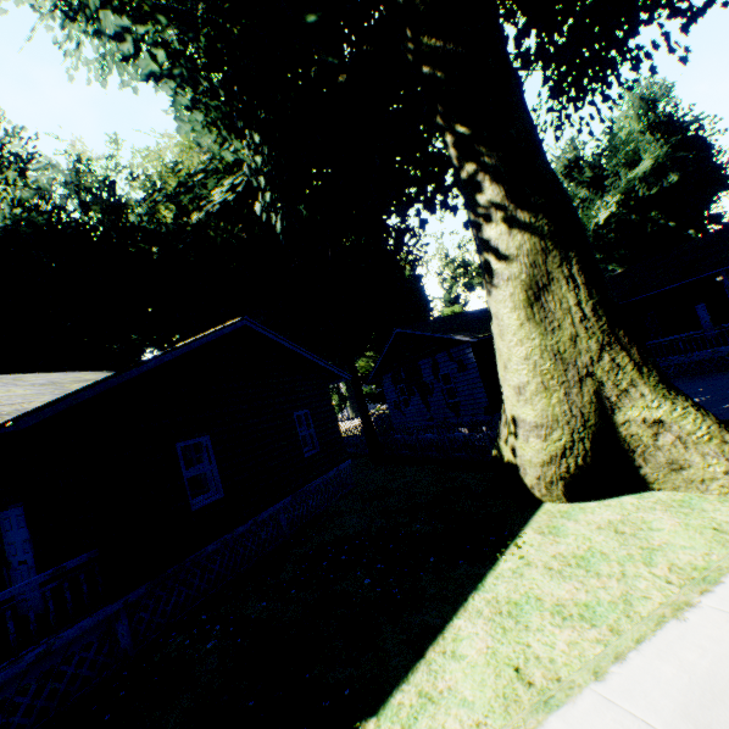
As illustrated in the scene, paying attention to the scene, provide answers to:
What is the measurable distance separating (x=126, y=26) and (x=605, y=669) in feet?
61.6

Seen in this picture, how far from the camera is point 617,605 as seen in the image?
4859 millimetres

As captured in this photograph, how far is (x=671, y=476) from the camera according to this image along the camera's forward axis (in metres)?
7.43

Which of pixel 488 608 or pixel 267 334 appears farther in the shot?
pixel 267 334

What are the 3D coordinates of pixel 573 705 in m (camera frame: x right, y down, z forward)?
(1.92, 3.13, 3.59)

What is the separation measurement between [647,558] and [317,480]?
9.89m

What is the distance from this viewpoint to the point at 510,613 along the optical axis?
17.3ft

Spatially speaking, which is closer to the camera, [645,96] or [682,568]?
[682,568]

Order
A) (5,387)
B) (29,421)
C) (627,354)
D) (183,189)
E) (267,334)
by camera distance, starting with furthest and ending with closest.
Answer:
1. (183,189)
2. (267,334)
3. (5,387)
4. (627,354)
5. (29,421)

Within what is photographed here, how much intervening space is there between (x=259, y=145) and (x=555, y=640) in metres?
17.5

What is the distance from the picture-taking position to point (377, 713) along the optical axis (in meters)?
4.24

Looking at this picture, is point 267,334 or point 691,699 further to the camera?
point 267,334

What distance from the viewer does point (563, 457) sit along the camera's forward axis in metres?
8.29

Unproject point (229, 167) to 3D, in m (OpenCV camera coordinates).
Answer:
(-5.40, -7.89, 15.61)

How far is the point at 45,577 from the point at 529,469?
9.35 metres

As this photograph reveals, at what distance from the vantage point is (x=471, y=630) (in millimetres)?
5155

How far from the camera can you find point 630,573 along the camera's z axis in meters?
5.40

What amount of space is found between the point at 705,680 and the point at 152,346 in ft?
121

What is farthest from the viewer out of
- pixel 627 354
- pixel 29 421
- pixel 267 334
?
pixel 267 334

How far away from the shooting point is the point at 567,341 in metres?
8.53

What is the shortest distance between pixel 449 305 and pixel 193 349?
4733 cm

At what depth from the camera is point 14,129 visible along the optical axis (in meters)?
18.8

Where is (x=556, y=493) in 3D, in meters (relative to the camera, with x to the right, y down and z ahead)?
(4.11, 2.76, 8.38)
